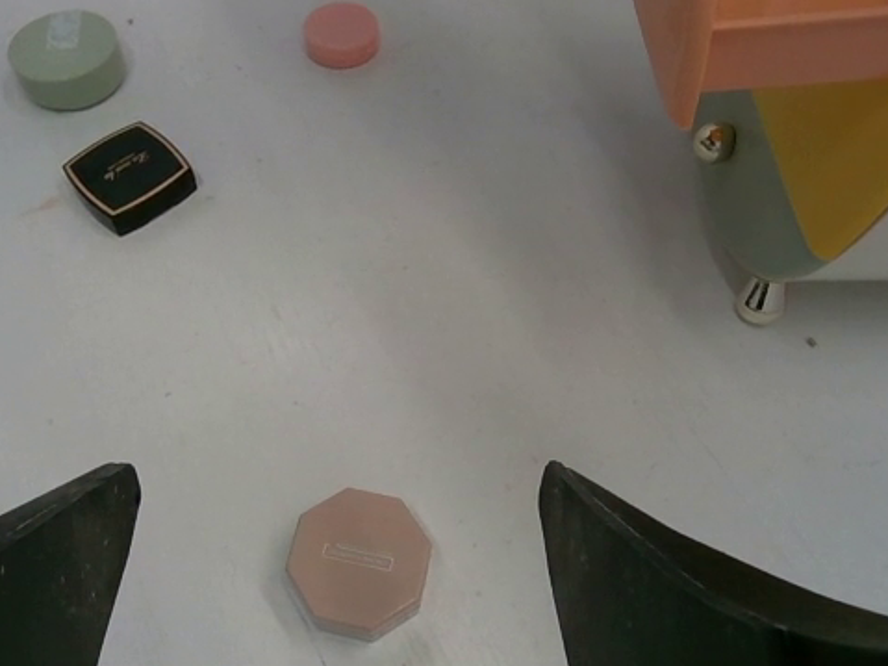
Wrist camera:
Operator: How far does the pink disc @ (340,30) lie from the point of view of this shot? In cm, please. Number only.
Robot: 52.7
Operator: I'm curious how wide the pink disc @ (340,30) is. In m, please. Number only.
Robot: 0.054
